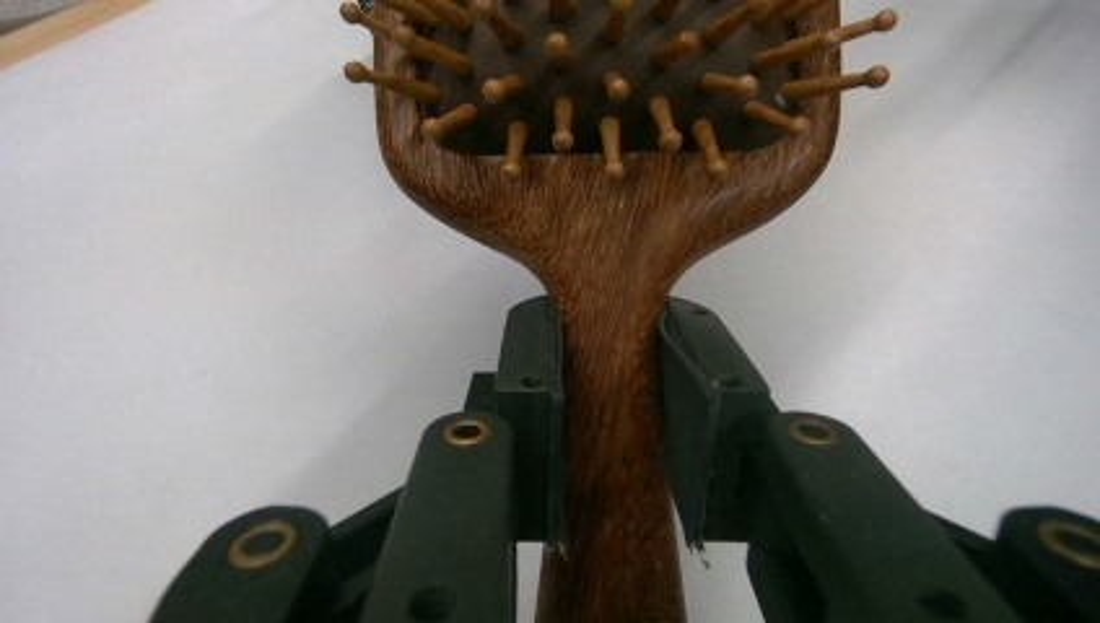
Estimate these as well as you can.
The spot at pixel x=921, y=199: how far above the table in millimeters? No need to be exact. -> The spot at pixel x=921, y=199 is 0 mm above the table.
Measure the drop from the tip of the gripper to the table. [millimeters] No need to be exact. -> The fingertips are 54 mm off the table.
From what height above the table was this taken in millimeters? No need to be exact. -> The lens's height over the table is 153 mm.
